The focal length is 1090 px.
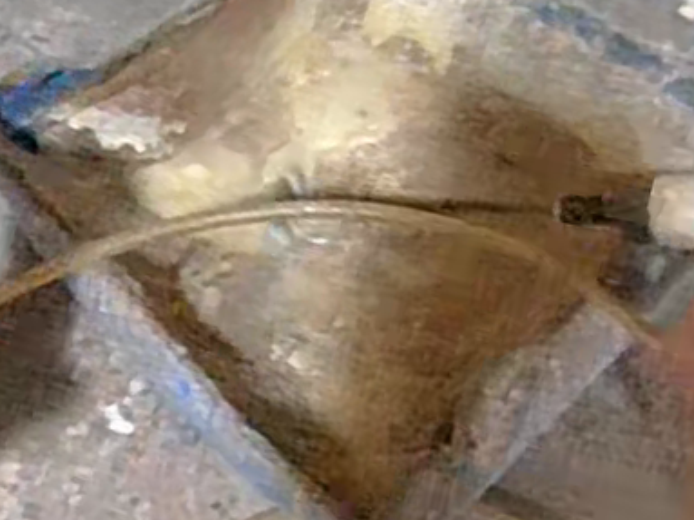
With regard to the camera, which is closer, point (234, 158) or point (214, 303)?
point (214, 303)

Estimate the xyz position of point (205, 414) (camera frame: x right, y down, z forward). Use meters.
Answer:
(-0.079, 0.086, 0.608)

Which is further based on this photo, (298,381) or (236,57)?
(236,57)

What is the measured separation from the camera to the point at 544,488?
74.4 centimetres

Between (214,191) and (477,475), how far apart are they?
303 millimetres

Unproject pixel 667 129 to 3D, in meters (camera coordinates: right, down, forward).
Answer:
(0.210, -0.087, 0.738)

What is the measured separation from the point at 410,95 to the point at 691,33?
0.24 metres

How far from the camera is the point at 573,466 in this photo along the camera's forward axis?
29.33 inches

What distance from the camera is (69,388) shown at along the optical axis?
73.6 centimetres

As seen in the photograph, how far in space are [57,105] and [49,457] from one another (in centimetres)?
24.1

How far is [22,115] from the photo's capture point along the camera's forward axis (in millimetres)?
735

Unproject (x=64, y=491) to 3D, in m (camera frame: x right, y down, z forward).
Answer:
(-0.184, 0.151, 0.705)

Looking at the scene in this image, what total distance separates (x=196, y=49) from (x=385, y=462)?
0.31 metres

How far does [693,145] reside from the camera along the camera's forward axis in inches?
28.60

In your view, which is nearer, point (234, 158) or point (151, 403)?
point (151, 403)

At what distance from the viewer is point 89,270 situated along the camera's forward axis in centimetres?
61.7

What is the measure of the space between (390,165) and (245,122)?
11.4cm

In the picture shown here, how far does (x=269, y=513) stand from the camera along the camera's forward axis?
703mm

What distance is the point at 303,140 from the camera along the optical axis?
821 mm

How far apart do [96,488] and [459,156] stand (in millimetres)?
352

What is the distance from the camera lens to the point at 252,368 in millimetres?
690
